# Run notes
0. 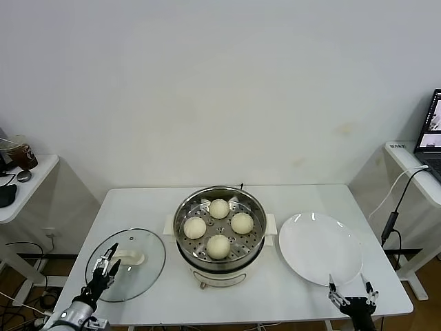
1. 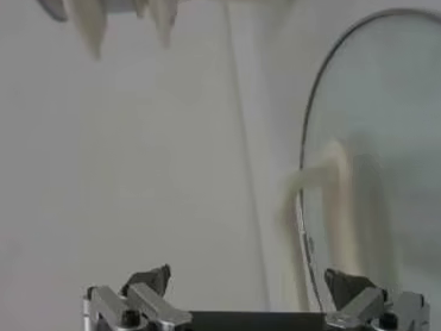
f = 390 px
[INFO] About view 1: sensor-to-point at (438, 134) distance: 217 mm
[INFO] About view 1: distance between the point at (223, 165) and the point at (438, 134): 470 mm
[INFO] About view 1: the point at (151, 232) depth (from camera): 639 mm
